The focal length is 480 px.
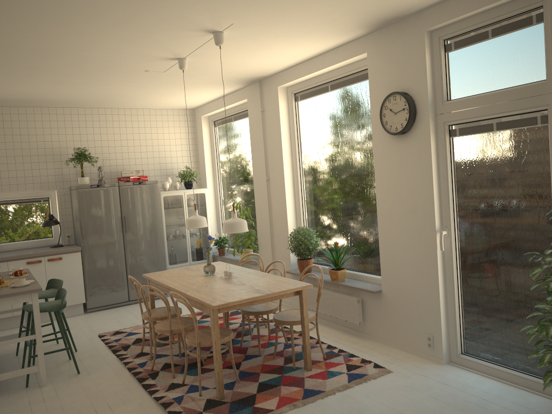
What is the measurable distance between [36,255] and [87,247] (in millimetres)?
643

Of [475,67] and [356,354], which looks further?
[356,354]

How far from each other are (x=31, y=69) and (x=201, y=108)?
3.22 m

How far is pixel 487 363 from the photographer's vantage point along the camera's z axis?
12.3ft

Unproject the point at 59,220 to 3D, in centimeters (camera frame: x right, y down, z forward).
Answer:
(-309, 25, 683)

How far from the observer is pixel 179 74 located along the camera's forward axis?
5.35 m

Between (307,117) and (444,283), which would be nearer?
(444,283)

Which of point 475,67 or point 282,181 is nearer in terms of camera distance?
point 475,67

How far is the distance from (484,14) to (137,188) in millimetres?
5038

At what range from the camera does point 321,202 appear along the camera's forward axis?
5491 millimetres

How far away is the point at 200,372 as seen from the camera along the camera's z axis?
3.73 metres

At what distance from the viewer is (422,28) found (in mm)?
3852

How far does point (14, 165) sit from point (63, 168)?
0.62 m

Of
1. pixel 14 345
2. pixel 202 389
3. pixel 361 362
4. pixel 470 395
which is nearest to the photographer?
pixel 470 395

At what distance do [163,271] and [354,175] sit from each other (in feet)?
7.40

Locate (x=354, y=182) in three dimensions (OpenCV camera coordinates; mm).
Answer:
(822, -219, 4975)

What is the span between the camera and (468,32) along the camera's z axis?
3.64 meters

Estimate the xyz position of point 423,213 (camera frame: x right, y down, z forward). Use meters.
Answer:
(1.24, 0.08, 4.02)

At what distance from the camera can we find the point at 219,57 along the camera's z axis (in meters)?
4.79

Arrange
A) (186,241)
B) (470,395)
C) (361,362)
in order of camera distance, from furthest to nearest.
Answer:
(186,241) > (361,362) > (470,395)

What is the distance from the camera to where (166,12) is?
11.3 ft

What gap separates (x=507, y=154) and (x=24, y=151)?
603cm

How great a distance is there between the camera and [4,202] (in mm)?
6624
